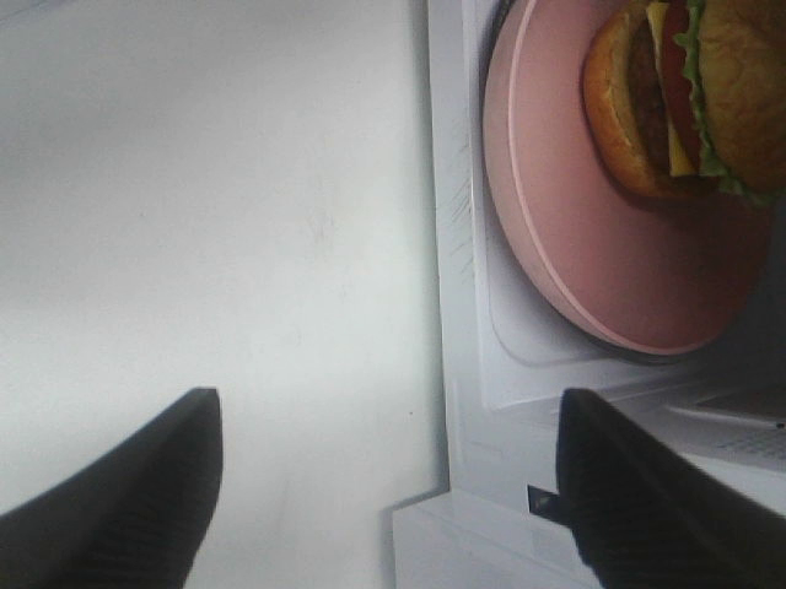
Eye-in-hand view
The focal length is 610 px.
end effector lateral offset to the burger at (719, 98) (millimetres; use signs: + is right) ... +138
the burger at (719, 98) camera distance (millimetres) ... 257
